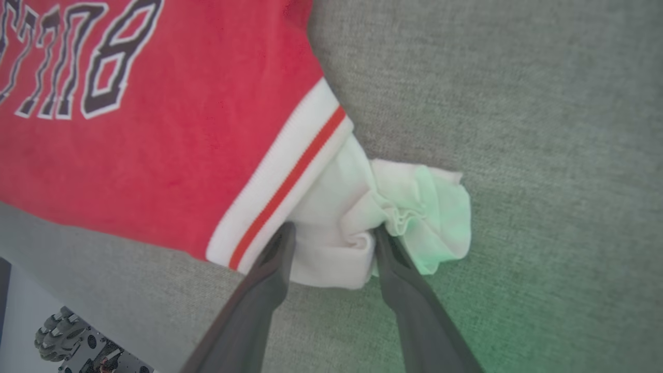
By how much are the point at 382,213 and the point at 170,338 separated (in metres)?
0.12

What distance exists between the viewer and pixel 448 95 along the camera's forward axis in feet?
0.28

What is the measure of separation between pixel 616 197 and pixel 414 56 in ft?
0.26

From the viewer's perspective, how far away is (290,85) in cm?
8.6

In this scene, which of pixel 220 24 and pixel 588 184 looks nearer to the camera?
pixel 588 184

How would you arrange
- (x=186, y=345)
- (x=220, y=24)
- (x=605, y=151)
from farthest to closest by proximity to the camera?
(x=186, y=345) → (x=220, y=24) → (x=605, y=151)

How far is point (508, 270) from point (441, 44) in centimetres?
7.9

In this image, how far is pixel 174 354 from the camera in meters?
0.12

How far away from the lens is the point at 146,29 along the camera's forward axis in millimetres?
108

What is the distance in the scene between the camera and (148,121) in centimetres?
10.8

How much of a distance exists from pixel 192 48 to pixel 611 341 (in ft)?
0.60

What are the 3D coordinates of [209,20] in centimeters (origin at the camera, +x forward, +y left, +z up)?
(10.0, 4.8, 6.5)

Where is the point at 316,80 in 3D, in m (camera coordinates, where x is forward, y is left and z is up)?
(0.085, 0.005, 0.035)

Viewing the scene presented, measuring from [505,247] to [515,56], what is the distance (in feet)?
0.21

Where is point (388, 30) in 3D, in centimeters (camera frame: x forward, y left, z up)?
(9.0, -2.0, 5.5)

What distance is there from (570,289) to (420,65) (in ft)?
0.29

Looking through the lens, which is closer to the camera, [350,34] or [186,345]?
[350,34]

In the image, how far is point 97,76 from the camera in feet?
0.37

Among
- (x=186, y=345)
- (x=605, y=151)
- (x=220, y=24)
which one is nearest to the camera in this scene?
(x=605, y=151)

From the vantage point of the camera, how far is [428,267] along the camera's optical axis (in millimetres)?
88

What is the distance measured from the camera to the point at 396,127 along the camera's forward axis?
0.09m

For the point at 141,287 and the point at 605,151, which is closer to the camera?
the point at 605,151

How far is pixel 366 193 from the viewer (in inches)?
3.51
